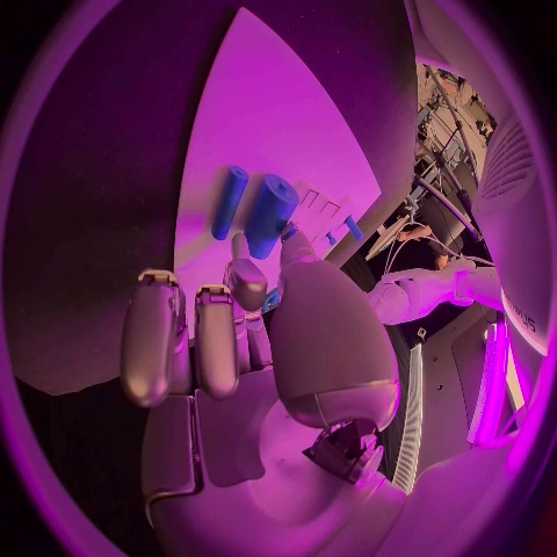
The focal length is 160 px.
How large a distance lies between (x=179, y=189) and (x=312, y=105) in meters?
0.111

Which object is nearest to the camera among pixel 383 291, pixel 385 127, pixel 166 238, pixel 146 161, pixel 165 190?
pixel 146 161

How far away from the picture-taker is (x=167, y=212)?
97mm

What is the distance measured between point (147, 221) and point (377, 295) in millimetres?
433

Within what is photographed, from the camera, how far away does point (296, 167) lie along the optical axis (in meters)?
0.132

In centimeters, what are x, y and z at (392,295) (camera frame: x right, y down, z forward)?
(28.6, 3.4, 31.2)

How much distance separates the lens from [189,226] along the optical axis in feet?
0.375

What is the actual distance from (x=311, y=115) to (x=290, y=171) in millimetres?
45

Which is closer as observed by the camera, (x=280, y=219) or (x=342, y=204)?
(x=280, y=219)

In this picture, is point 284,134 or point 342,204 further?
point 342,204

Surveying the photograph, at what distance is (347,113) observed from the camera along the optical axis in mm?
107

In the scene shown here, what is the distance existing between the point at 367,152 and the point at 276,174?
14.7 centimetres

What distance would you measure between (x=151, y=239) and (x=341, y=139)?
0.195 m

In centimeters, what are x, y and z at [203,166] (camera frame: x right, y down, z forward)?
(-4.6, -5.9, 8.7)

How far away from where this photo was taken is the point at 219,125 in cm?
7.3

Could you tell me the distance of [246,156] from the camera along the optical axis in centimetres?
9.8

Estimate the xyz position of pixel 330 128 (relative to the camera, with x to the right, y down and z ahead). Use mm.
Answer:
(51, -110, 113)

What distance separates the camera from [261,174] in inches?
4.66

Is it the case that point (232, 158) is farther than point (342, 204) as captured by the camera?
No

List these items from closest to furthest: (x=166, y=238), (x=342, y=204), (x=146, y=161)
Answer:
(x=146, y=161) → (x=166, y=238) → (x=342, y=204)

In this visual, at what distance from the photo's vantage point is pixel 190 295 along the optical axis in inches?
7.25

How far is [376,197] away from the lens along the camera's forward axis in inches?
12.04

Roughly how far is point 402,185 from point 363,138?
37.5 centimetres
